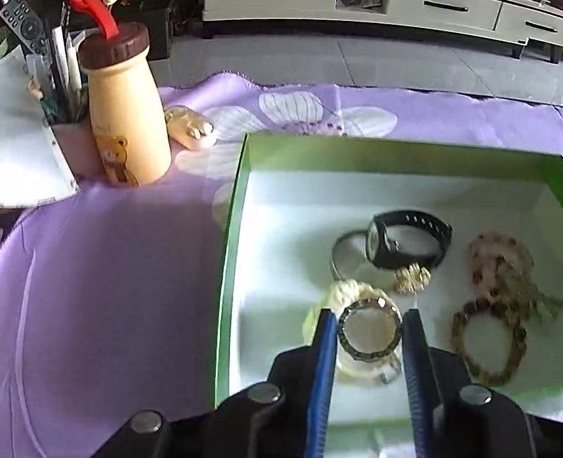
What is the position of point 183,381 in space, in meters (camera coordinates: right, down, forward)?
(-0.066, 0.096, 0.232)

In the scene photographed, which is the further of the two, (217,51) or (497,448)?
(217,51)

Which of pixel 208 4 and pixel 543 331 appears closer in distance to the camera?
pixel 543 331

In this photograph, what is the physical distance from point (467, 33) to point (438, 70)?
1.280ft

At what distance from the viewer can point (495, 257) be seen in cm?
28.8

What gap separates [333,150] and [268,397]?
0.233 meters

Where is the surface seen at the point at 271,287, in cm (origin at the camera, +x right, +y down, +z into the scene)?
(-0.8, 4.1, 27.9)

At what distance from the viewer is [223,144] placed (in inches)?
15.45

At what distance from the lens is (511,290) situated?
26.2 centimetres

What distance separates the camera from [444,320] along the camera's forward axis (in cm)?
25.5

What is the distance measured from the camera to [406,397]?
219 millimetres

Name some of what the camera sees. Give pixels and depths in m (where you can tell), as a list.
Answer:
- black watch (409, 238): 0.307 m
- studded metal ring (369, 306)
- purple flowered cloth (101, 301): 0.270 m
- silver bangle (345, 257)
- green box (228, 263): 0.215 m
- tan bear bottle (120, 111): 0.299 m

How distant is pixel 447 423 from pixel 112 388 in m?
0.225

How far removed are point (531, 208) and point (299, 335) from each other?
0.842 feet

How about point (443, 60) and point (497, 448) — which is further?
point (443, 60)

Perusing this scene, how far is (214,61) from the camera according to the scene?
1517 mm

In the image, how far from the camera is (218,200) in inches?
13.32

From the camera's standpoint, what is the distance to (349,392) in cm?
22.5
